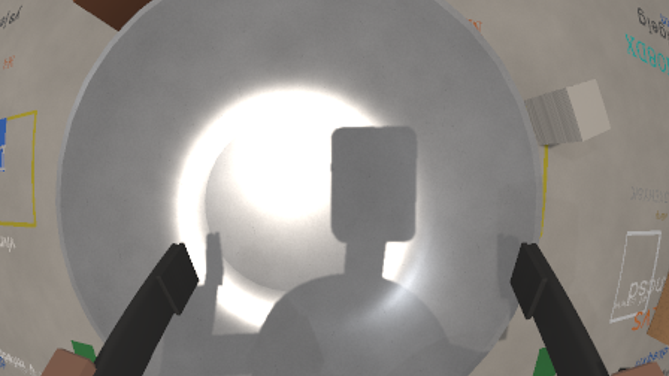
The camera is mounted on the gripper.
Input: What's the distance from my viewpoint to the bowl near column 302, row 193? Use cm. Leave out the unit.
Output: 13.2
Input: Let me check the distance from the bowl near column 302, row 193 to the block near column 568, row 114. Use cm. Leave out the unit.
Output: 11.6
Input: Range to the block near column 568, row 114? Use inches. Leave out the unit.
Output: 4.2
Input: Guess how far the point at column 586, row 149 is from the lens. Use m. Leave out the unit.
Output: 0.137
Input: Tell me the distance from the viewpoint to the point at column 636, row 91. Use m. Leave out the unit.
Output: 0.136
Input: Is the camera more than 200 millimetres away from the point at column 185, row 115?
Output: No.
